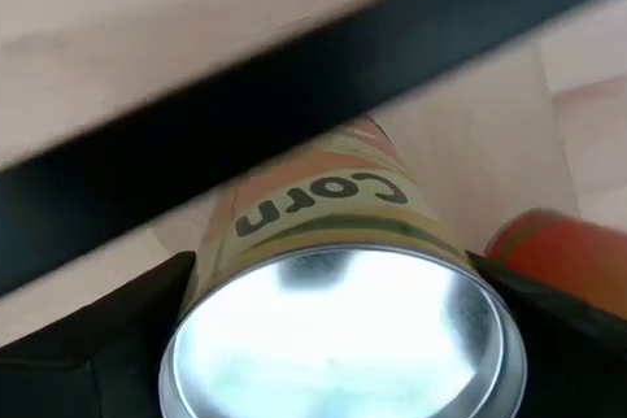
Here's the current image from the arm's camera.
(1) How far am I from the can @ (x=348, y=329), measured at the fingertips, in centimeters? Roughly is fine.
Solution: 3 centimeters
